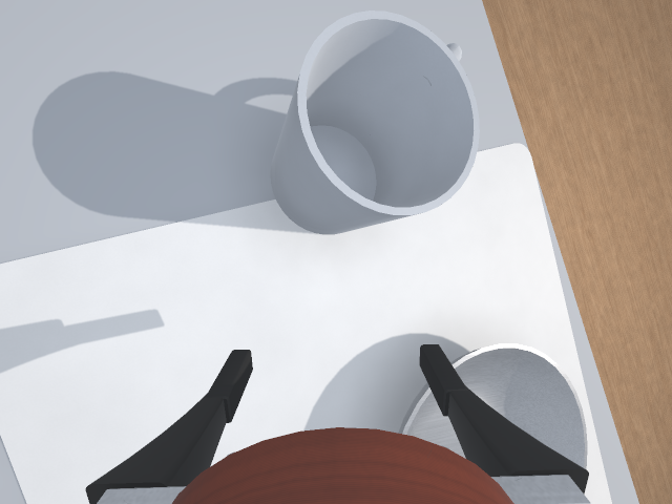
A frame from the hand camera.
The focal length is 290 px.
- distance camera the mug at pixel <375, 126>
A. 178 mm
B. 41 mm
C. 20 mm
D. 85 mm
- A
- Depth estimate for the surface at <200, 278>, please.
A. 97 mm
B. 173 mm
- B
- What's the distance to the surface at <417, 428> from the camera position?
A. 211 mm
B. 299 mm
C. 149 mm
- A
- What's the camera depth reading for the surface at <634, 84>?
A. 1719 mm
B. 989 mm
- A
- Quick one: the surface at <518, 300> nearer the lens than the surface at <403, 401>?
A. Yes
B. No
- B
